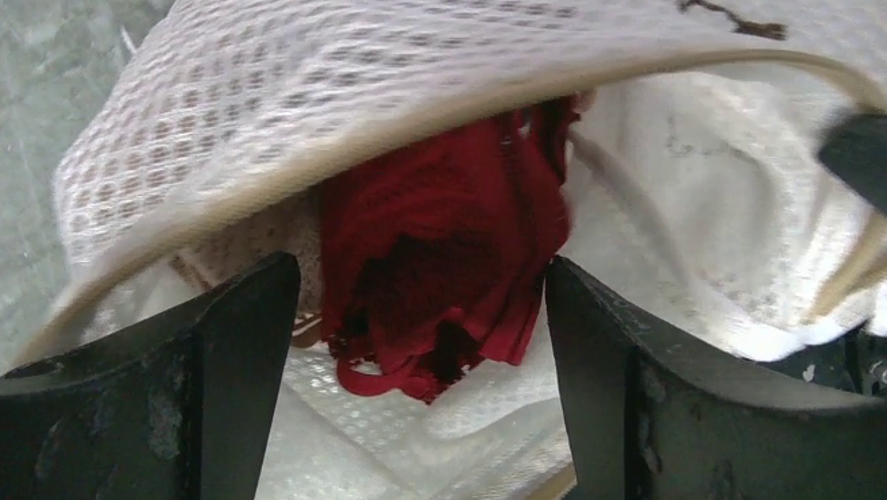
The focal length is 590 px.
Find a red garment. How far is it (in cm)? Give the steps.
Location: (443, 216)
Edge pixels: (322, 252), (558, 249)
Apparent span = sqrt((558 - 322)**2 + (252 - 249)**2) = 236 px
Real span ~ 5.6 cm
Depth = focal length * real span / apparent span = 590 * 5.6 / 236 = 14.0 cm
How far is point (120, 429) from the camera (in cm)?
6.9
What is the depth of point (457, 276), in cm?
13.7
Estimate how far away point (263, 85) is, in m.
0.102
